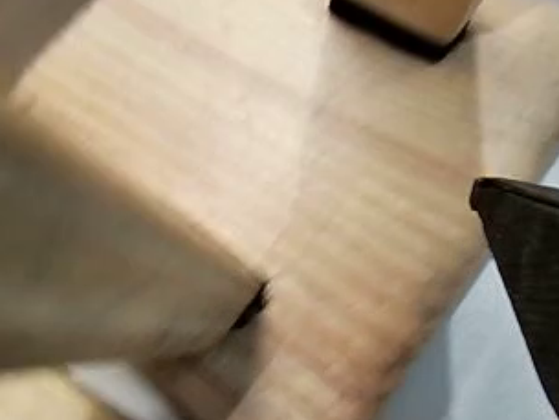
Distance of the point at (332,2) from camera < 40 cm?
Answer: yes
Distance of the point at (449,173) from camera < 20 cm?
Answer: yes
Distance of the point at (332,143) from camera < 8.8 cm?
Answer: no
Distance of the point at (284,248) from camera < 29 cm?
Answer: yes
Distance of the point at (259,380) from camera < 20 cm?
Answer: yes
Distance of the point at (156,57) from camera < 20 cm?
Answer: yes
